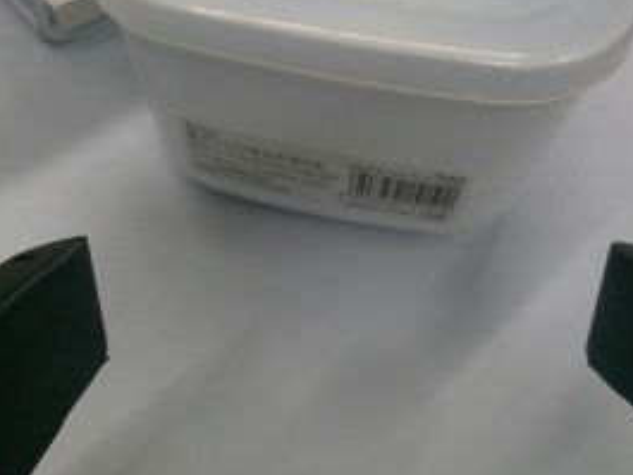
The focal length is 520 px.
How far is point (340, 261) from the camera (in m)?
0.139
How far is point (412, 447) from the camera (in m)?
0.115
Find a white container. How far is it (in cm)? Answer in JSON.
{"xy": [361, 103], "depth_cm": 10.2}
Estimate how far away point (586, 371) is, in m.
0.125
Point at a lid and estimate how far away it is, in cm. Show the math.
Pixel: (498, 44)
Edge pixels: (173, 44), (629, 44)
Span in pixels = 629 − 173 = 456 px
True span ≈ 8.4 cm
Distance = focal length × true span / span in pixels = 520 × 8.4 / 456 = 9.6 cm
